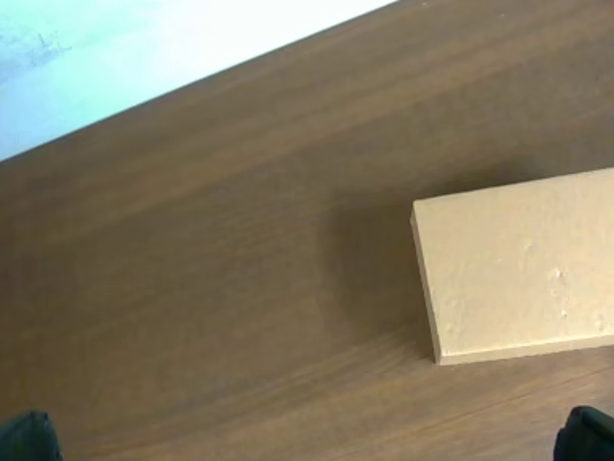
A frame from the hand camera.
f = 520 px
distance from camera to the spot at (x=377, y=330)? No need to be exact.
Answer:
0.52 metres.
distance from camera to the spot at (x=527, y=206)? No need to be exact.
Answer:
0.43 metres.
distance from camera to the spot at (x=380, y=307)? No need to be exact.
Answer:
0.53 metres.
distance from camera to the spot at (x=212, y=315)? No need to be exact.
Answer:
0.56 metres.
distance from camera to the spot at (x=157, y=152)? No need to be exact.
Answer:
0.65 metres.
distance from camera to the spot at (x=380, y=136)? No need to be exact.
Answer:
0.60 metres.
